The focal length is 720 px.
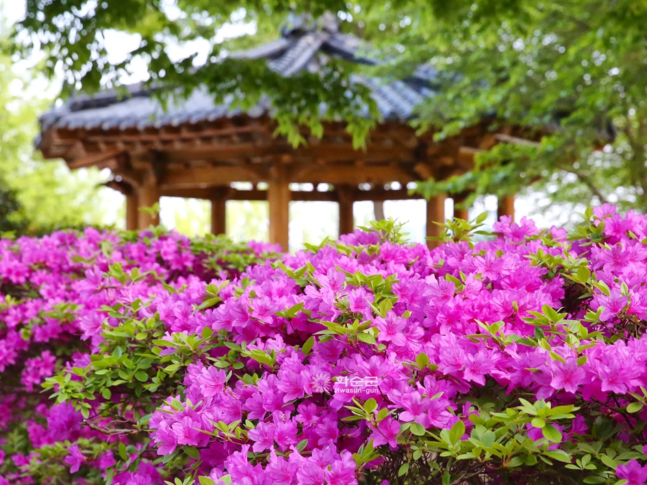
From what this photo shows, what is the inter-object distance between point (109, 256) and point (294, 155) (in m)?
4.65

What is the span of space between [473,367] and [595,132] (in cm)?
694

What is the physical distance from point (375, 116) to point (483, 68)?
284cm

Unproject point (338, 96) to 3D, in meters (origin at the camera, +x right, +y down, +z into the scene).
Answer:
(0.13, -1.24, 6.04)

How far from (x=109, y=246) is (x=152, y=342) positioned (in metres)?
1.90

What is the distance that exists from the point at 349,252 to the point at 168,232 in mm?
2116

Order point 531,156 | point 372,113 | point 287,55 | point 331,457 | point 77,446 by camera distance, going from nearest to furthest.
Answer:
point 331,457 → point 77,446 → point 372,113 → point 531,156 → point 287,55

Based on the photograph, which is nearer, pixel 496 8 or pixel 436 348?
pixel 436 348

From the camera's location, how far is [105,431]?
192cm

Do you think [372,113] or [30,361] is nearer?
[30,361]

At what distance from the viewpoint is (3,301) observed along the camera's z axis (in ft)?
11.4

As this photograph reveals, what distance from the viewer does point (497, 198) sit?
9.23 metres

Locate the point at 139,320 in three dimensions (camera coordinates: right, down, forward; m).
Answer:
(-0.53, 0.22, 2.06)

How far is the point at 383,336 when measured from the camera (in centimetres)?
157

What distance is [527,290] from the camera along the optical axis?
179 centimetres

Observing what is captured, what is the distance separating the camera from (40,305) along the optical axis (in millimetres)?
3452

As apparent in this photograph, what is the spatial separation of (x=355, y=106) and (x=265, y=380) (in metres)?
4.85

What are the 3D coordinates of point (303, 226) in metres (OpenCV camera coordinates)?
(-0.62, -0.52, 22.44)

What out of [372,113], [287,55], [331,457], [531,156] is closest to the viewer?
[331,457]

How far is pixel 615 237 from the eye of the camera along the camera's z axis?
2117mm

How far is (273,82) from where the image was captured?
583 centimetres

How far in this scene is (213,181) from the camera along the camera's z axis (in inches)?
365

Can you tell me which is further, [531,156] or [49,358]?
[531,156]
